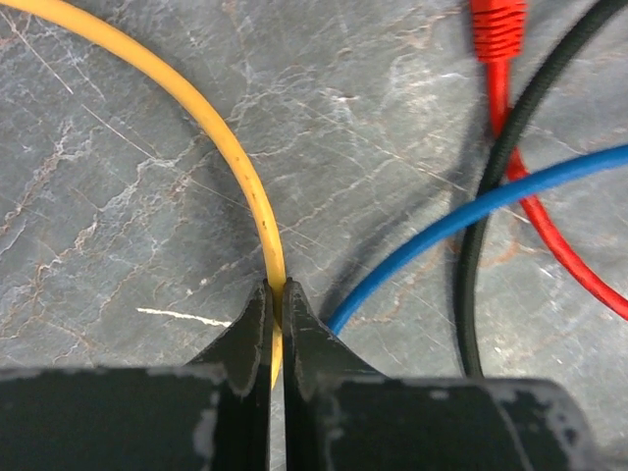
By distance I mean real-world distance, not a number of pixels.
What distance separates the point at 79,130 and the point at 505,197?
0.130 m

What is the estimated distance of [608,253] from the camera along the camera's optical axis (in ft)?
0.538

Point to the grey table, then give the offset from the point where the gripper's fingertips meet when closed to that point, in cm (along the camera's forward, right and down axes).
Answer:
(9, 245), offset (-1.0, -9.3, -1.5)

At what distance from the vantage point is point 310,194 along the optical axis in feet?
0.466

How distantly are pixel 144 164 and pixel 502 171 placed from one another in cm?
11.1

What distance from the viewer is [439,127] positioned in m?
0.137

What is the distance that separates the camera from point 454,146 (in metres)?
0.140

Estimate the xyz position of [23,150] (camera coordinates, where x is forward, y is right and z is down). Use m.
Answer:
(0.126, -0.091, -0.026)

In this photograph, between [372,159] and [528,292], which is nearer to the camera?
[372,159]

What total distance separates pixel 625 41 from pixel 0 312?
22.6 cm

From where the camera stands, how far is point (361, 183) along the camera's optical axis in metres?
0.142

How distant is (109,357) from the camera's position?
16.3 centimetres

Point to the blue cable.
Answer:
[500,191]

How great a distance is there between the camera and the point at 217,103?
0.126 m

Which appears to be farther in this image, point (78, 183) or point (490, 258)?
point (490, 258)

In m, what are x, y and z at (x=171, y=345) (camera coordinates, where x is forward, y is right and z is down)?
(0.163, -0.056, 0.043)

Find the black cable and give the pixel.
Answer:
(473,275)

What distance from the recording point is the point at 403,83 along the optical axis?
0.426 feet

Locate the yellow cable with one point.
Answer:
(251, 186)

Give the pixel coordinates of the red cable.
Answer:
(549, 240)

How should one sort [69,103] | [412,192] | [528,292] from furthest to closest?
[528,292] > [412,192] > [69,103]

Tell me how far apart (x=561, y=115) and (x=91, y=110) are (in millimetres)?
146
